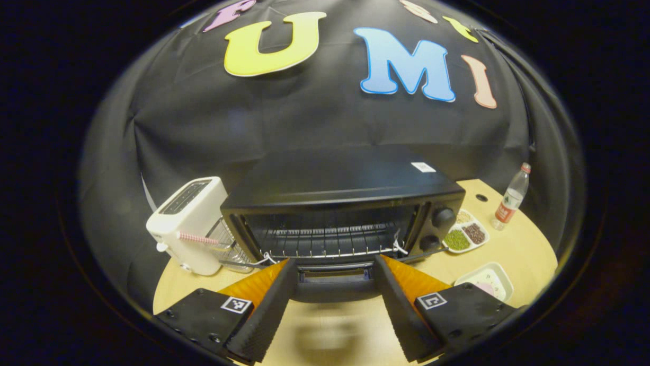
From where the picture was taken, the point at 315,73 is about 0.378 metres away.
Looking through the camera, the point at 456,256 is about 0.245 metres away.
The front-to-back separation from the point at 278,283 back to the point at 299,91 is 0.305 metres.
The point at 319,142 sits 0.481 metres from the camera.
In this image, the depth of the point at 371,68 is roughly 0.369 metres.
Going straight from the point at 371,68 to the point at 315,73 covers 0.162 metres.
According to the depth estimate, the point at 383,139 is 0.481 metres from the camera.
